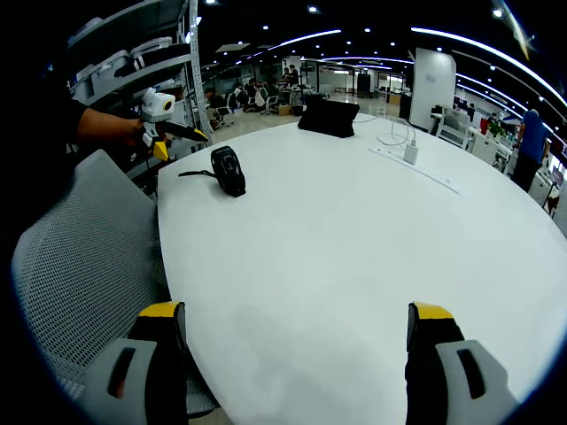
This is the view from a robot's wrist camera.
Query: Is it the spot at (353, 308) or the spot at (303, 252) that's closer to the camera? Answer in JSON.
Result: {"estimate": "spot at (353, 308)"}
Query: Is it the spot at (376, 275) or the spot at (185, 87) that's closer to the camera? Answer in JSON.
Result: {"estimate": "spot at (376, 275)"}
Query: Is it the spot at (159, 208) or the spot at (237, 70) that's closer to the camera? Answer in JSON.
Result: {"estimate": "spot at (159, 208)"}
Query: What's the camera depth reading for the spot at (378, 89)? Measure in inches. A rough figure will do. Answer in JSON.
Result: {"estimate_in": 183}
